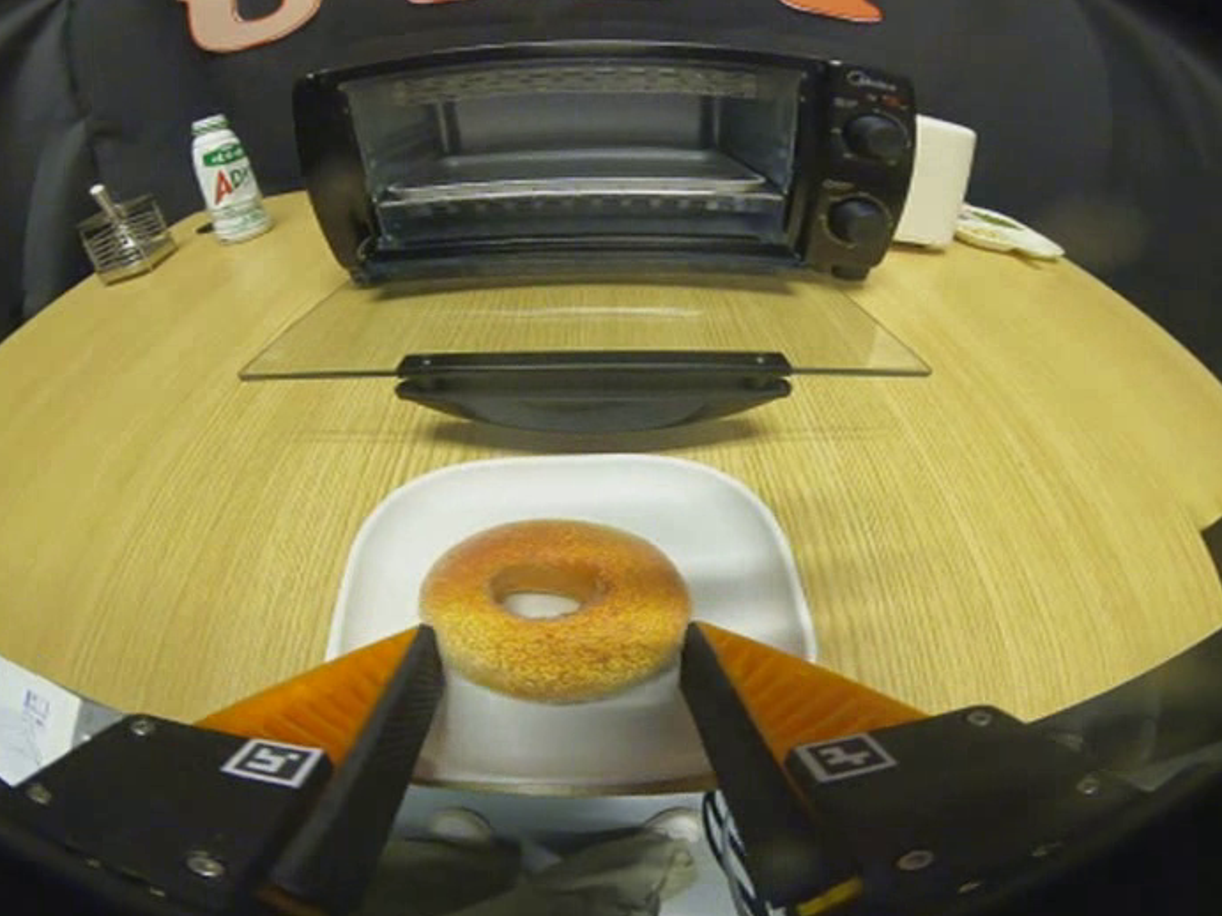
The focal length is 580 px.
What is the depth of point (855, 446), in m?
0.223
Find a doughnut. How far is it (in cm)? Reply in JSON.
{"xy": [556, 632], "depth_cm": 14.0}
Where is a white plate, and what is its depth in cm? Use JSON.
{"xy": [715, 533], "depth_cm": 18.8}
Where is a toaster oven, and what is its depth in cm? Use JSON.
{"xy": [605, 161], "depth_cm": 39.1}
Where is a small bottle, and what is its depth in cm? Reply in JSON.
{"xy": [229, 179], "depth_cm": 48.4}
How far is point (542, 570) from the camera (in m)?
0.162
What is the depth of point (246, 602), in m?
0.178
